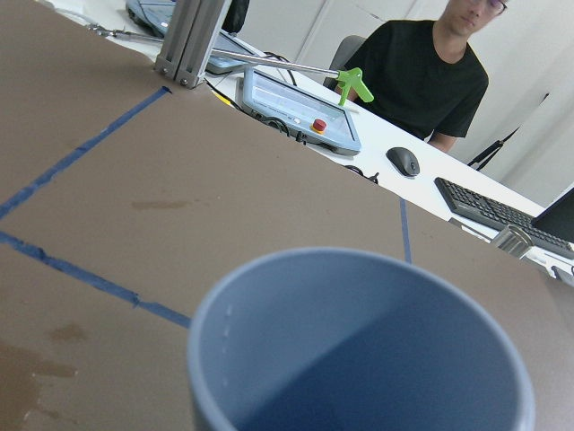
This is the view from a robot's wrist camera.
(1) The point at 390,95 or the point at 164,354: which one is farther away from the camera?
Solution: Farther: the point at 390,95
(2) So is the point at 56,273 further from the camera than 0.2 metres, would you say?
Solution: yes
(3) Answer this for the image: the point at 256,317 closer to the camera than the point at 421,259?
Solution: yes
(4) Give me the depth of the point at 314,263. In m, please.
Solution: The depth is 0.144 metres.
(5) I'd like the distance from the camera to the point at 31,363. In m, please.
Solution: Roughly 0.253 metres from the viewpoint.
